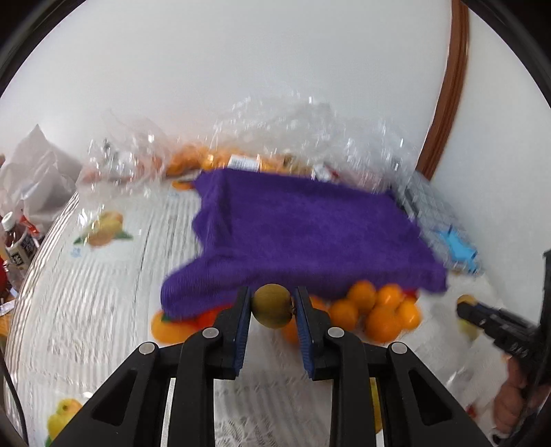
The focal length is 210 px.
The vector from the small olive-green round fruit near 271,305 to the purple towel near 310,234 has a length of 185 millimeters.
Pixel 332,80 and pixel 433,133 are 436 millimeters apart.
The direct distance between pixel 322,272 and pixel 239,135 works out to 316 millimeters.
